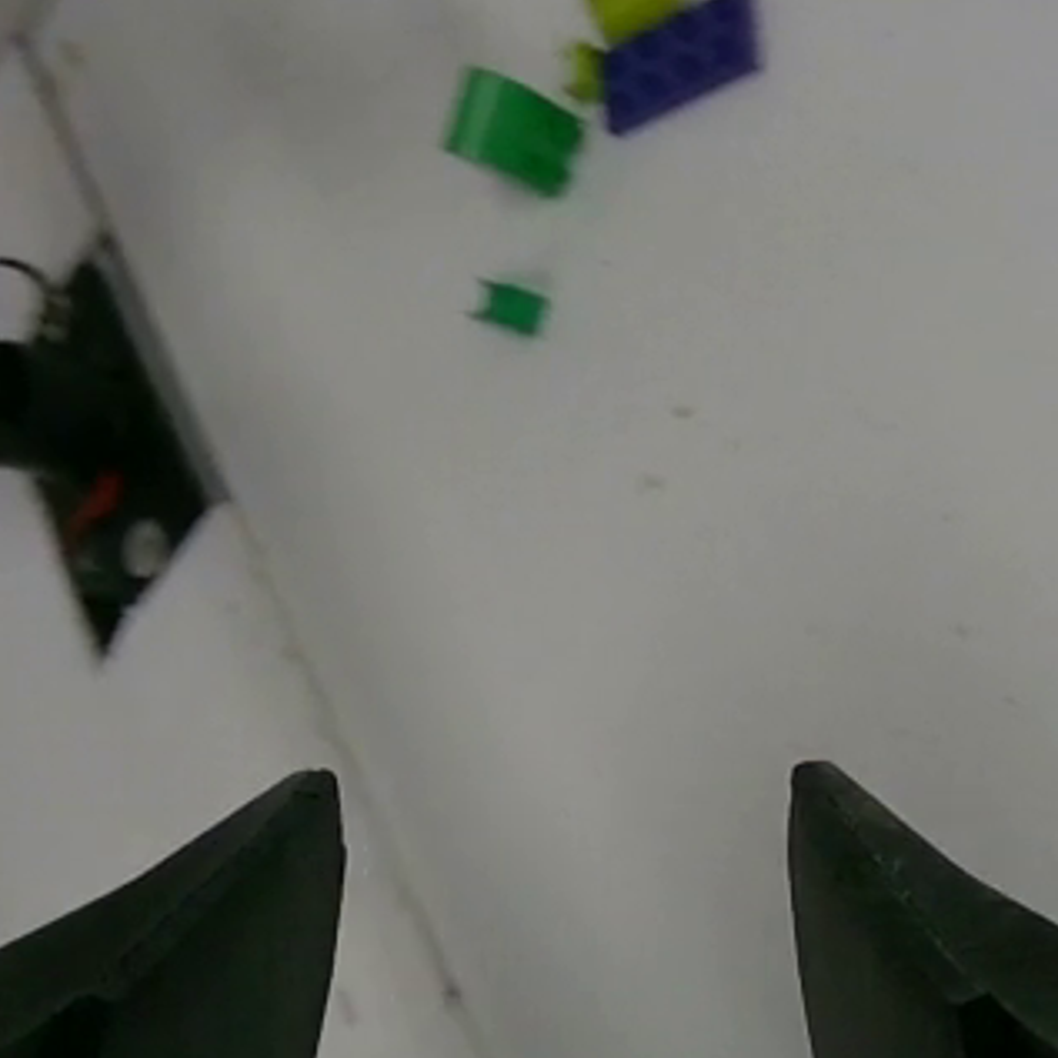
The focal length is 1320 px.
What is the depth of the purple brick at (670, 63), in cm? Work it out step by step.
True size ≈ 6.1 cm
Opposite edges: (604, 96), (754, 23)
Apparent size = √((754 − 604)² + (96 − 23)²) = 167 px
Distance = focal length × true size / apparent size = 1320 × 6.1 / 167 = 48.2 cm
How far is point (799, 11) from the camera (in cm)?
44.4
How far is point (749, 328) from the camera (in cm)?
44.5
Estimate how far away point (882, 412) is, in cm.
41.0
